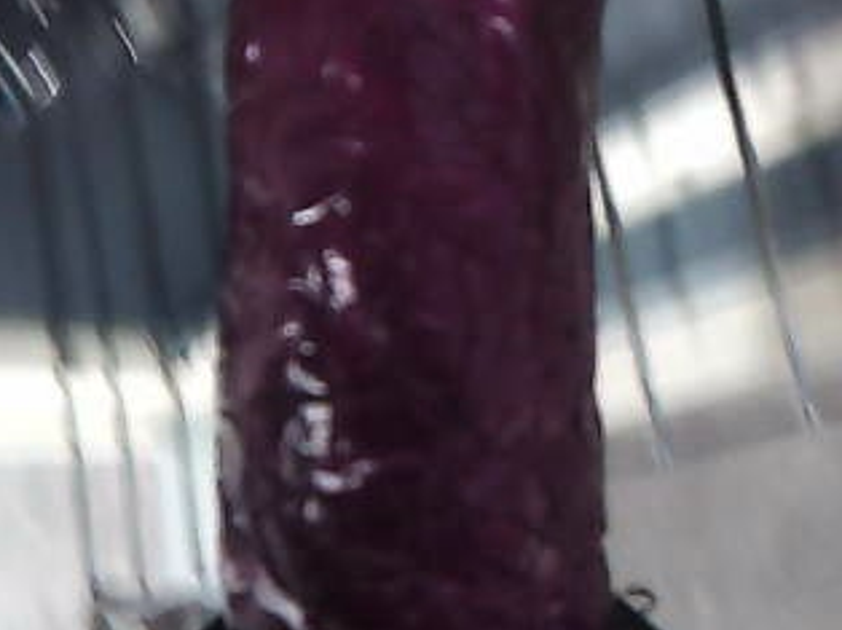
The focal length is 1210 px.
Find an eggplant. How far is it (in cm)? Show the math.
Pixel: (416, 320)
Edges: (220, 370), (593, 368)
Size in the image = sqrt((593 - 220)**2 + (370 - 368)**2) = 373 px
Physical size ~ 3.2 cm
Distance = focal length * physical size / size in the image = 1210 * 3.2 / 373 = 10.4 cm
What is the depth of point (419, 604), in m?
0.097
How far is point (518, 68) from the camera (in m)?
0.096
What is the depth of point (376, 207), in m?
0.095
